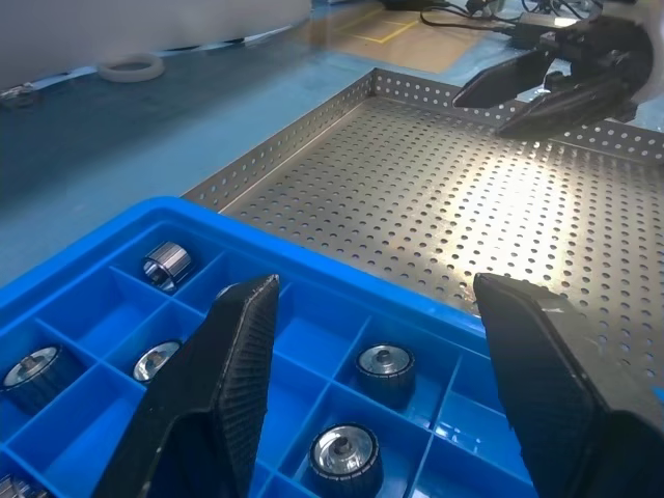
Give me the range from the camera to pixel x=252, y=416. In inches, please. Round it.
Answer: I'd say 3 inches.
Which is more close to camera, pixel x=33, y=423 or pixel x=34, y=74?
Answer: Going with pixel x=33, y=423.
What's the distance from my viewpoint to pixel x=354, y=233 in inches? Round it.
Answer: Its depth is about 15 inches.
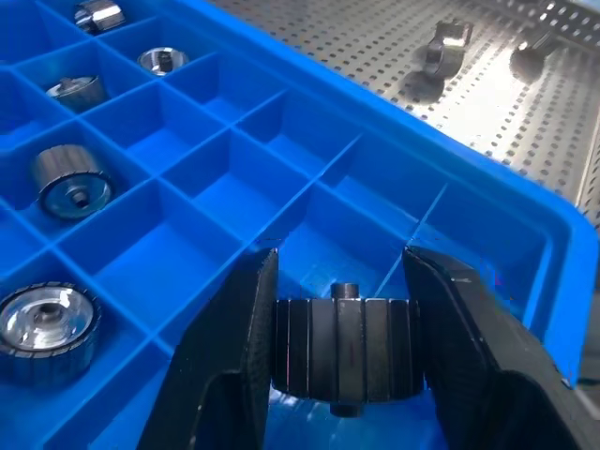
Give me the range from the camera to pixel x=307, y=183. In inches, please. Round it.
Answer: I'd say 8 inches.
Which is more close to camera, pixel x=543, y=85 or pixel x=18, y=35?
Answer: Going with pixel x=18, y=35.
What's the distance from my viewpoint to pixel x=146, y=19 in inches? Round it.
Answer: Its depth is about 10 inches.
